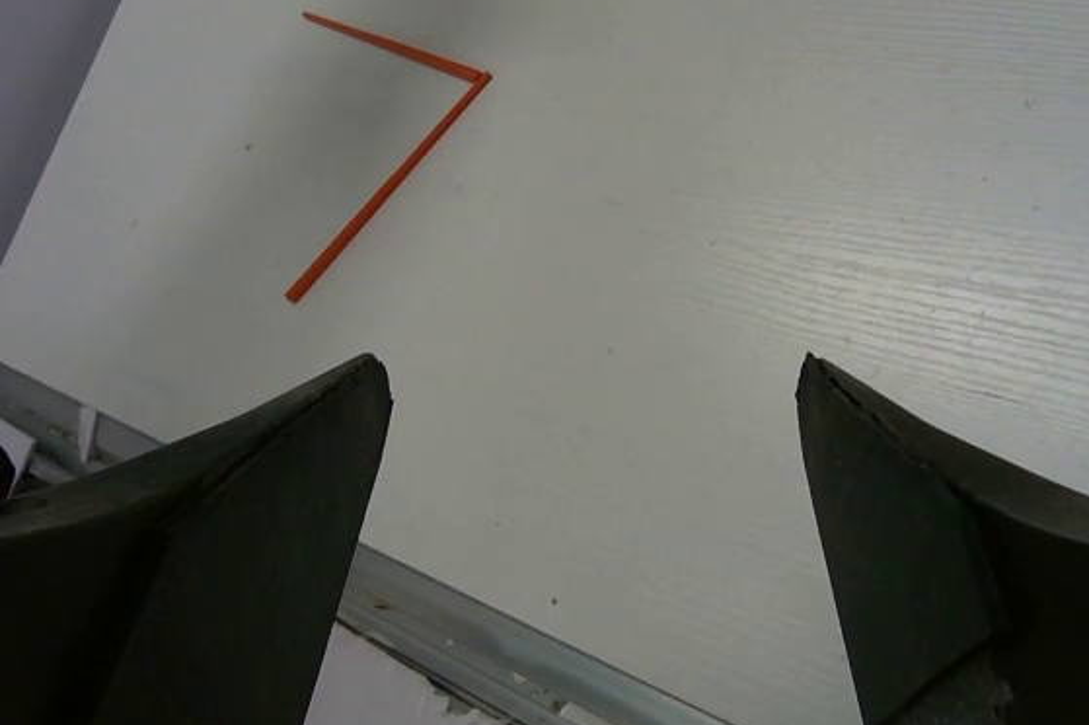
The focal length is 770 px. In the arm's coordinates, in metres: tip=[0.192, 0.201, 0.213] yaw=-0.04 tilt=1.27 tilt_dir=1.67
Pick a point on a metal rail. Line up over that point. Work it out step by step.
Metal rail: pixel (488, 651)
Going straight down, the gripper lands at: (810, 480)
Offset right in the image ≈ -0.159 m
Offset up in the image ≈ -0.073 m
Image right, in the arm's axes = (cos(yaw), sin(yaw)) = (cos(-0.04), sin(-0.04)) = (0.999, -0.040)
Image up, in the arm's axes = (-sin(yaw), cos(yaw)) = (0.040, 0.999)
Move = offset right × image right + offset up × image up = -0.159 × (0.999, -0.040) + (-0.073) × (0.040, 0.999) = (-0.162, -0.067) m
Target = tip + move = (0.192, 0.201) + (-0.162, -0.067) = (0.030, 0.134) m
Distance to move = √((-0.162)² + (-0.067)²) = 0.175 m
Already lined up (within 0.02 m)? 0.175 ≥ 0.02, so no
